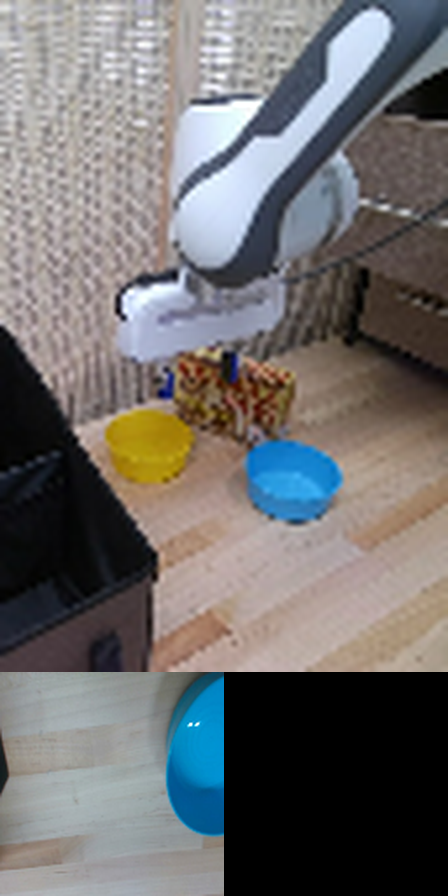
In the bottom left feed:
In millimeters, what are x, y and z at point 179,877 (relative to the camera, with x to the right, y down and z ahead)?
(100, 105, 324)

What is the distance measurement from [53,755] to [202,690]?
0.161 metres

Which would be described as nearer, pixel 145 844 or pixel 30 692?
pixel 30 692

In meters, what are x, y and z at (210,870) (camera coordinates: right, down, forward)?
(0.144, 0.096, 0.319)

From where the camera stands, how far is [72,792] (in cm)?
26.7

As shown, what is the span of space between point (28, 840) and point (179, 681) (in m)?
0.239

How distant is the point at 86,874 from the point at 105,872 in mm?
29

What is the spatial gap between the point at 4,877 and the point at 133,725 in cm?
25.5

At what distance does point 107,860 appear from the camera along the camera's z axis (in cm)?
31.1

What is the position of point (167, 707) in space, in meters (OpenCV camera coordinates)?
(0.057, -0.059, 0.227)

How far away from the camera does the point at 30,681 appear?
217 mm

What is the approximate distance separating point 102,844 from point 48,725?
0.458 feet

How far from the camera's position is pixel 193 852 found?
1.003 feet

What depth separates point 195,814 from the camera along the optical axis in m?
0.246

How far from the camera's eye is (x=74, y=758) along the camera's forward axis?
0.249 m

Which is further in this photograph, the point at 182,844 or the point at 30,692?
the point at 182,844

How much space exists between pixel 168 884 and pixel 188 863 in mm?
40

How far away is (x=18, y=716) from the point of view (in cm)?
23.1

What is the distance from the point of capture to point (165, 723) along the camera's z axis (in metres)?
0.234

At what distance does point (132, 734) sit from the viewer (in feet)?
0.782

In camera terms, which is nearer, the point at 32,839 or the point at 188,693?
the point at 188,693
